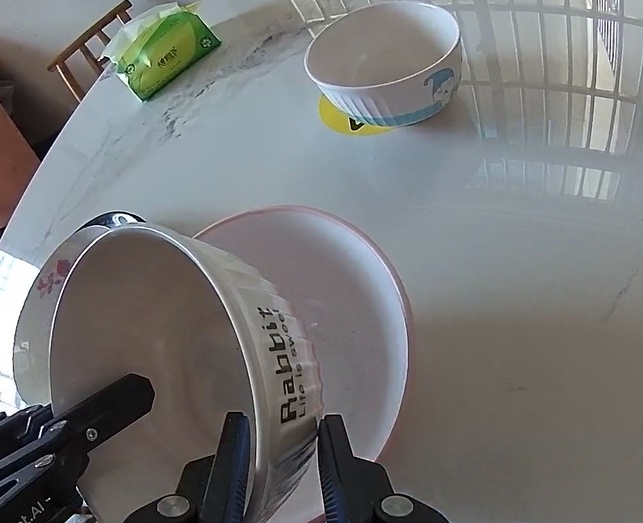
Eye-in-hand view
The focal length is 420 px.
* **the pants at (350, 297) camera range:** Can't see any pants
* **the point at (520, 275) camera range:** 21.1 cm
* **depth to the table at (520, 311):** 20.1 cm
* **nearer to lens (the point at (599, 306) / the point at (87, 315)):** The point at (87, 315)
